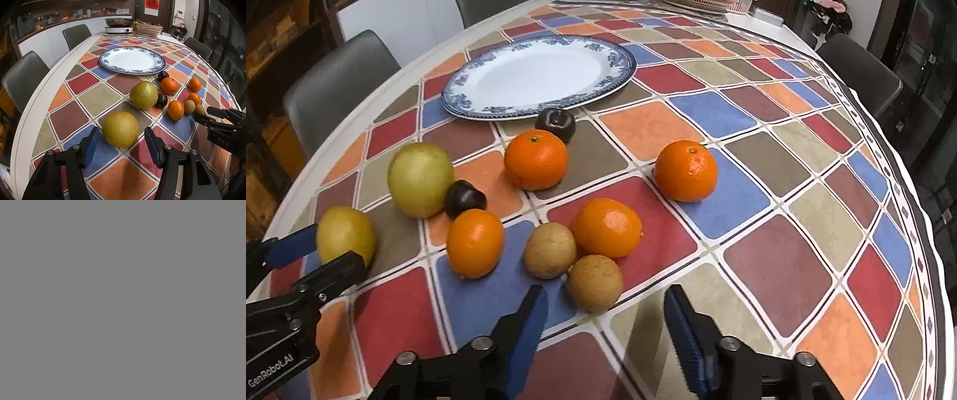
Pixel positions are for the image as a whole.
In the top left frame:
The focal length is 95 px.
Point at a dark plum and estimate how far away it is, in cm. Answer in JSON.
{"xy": [161, 100], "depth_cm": 16.0}
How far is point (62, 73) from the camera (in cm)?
25.1
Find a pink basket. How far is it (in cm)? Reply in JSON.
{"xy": [148, 29], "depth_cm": 54.1}
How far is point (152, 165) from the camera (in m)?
0.11
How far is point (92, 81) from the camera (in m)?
0.22
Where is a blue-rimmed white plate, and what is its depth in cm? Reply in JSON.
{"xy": [107, 64], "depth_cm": 25.3}
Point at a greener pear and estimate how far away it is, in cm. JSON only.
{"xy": [143, 95], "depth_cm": 13.9}
